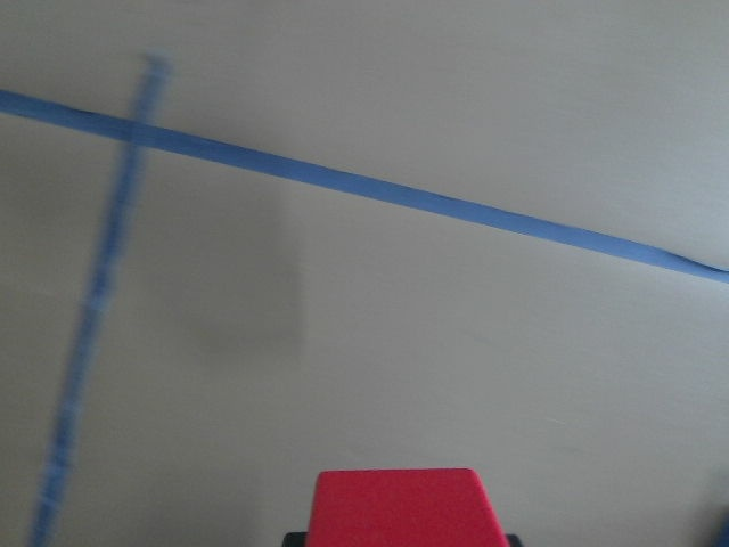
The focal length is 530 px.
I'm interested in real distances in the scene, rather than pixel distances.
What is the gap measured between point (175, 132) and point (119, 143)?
0.97 inches

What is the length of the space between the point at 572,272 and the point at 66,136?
9.65 inches

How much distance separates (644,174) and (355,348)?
0.17 m

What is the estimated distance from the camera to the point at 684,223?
277 millimetres

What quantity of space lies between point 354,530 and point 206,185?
16.2cm

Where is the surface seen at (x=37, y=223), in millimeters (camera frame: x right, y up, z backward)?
(-142, 22, -228)

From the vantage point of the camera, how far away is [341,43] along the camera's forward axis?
242 mm

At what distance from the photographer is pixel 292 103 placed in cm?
24.1

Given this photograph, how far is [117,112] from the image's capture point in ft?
0.75

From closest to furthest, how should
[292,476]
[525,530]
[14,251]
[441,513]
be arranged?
[441,513] → [14,251] → [292,476] → [525,530]

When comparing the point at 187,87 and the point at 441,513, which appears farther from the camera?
the point at 187,87

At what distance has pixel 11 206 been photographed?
8.90 inches

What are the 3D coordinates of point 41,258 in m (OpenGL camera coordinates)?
(-0.140, 0.008, -0.229)

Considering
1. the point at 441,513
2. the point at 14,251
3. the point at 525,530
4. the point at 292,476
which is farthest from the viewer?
the point at 525,530

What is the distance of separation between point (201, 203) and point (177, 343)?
0.07 metres

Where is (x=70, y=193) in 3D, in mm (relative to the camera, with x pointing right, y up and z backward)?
(-128, 36, -229)

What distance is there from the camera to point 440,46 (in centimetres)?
24.9

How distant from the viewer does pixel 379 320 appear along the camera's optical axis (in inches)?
10.04

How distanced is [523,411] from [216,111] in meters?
0.21

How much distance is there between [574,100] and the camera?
26.2 cm

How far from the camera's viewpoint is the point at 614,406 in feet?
0.91

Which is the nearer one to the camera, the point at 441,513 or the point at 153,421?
the point at 441,513
